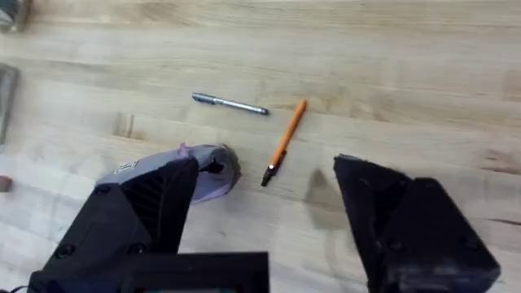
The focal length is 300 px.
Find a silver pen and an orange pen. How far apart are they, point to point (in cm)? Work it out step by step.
Silver pen: pixel (203, 98), depth ≈ 51.2 cm
Orange pen: pixel (279, 154), depth ≈ 45.3 cm
Difference in the image plane ≈ 15.8 cm
Depth difference = 51.2 - 45.3 = 5.9 cm
Distance = sqrt(difference in the image plane^2 + depth difference^2) = sqrt(15.8^2 + 5.9^2) = 16.9 cm
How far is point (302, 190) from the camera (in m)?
0.44
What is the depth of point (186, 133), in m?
0.52
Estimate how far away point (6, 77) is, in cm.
69.5
